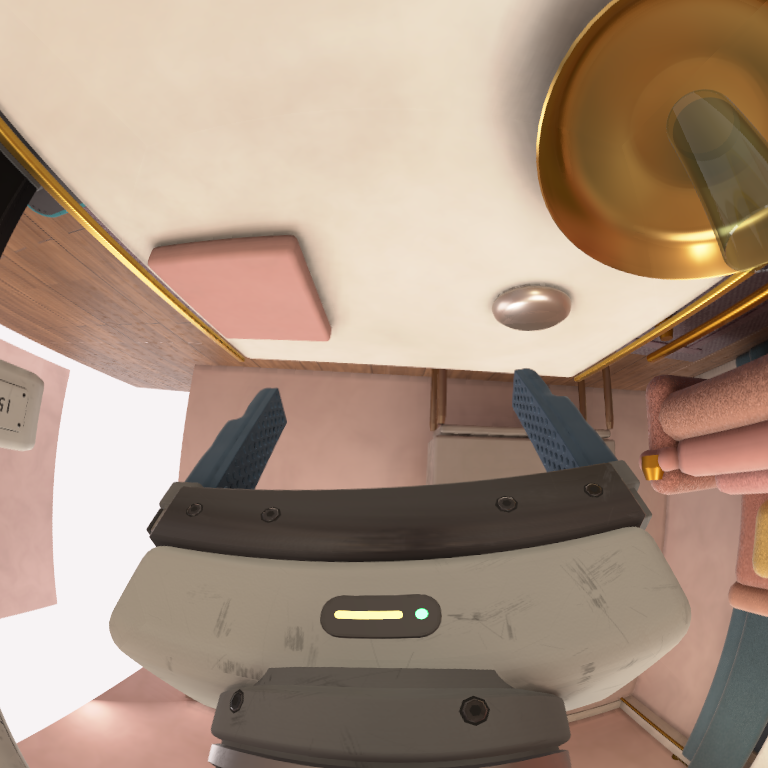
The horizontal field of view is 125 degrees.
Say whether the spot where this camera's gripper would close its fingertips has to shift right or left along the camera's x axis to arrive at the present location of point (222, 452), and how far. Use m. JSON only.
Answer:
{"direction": "left", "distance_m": 0.064}

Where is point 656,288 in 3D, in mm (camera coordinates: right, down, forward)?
(365, -128, 360)

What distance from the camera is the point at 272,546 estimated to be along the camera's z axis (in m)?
0.062

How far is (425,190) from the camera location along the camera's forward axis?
27.8cm

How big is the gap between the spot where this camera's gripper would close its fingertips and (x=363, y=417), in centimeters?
227.5

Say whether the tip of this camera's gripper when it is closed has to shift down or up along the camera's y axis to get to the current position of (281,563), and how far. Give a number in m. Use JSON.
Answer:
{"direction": "down", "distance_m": 0.028}

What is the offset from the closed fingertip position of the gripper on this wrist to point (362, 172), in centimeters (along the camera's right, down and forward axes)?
(-2.4, -18.5, 9.7)

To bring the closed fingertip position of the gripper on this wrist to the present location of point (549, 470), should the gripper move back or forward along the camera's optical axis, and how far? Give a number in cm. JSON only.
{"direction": "back", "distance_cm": 4.8}

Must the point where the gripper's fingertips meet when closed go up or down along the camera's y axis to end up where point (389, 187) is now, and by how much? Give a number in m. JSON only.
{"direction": "up", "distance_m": 0.180}

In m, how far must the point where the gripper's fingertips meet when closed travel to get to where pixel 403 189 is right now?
0.213

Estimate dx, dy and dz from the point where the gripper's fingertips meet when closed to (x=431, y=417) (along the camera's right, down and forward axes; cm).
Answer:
(28.2, 19.7, 195.0)

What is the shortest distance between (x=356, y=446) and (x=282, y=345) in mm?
1748

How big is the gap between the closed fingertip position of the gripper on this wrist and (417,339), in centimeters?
47.4

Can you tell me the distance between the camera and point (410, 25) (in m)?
0.129

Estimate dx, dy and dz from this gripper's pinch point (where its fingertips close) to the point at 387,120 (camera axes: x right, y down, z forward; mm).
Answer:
(-3, -198, 43)

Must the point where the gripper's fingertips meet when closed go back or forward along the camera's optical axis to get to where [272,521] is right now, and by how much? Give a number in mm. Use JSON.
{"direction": "back", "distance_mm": 95}

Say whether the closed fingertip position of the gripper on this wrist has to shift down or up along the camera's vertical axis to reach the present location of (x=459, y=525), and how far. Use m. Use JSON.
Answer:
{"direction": "down", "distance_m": 0.021}

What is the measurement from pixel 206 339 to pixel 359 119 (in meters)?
2.080

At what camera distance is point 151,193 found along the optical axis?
0.265 meters

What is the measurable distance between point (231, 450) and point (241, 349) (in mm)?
681
